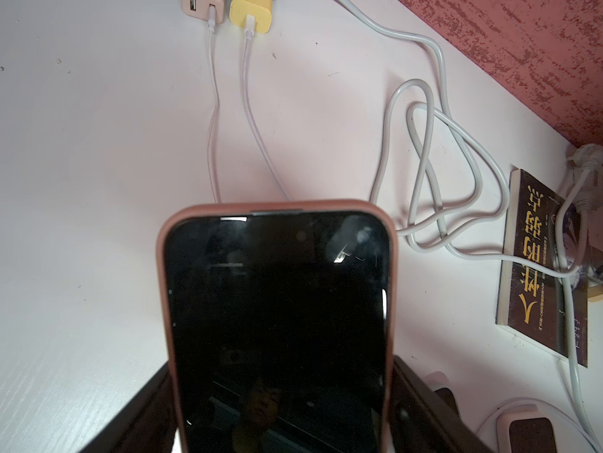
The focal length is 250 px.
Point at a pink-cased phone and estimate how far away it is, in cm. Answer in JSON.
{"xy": [276, 313], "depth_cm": 8.0}
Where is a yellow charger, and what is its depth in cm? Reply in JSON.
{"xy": [249, 15], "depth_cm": 26.1}
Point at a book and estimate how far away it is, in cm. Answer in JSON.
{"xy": [529, 293], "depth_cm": 31.5}
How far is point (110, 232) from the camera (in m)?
0.202
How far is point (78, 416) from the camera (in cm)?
17.6
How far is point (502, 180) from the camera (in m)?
0.351
